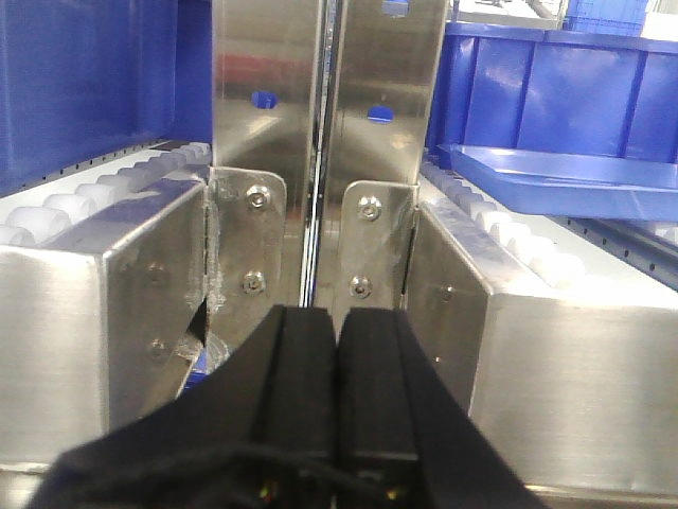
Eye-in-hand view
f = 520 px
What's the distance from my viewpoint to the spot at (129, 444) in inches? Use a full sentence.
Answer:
The estimated depth of the spot at (129, 444) from the camera is 2.5 inches.
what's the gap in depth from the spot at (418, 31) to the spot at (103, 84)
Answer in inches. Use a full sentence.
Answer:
The camera's distance to the spot at (103, 84) is greater than its distance to the spot at (418, 31) by 7.2 inches.
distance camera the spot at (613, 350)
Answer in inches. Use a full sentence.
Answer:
The estimated depth of the spot at (613, 350) from the camera is 6.2 inches.
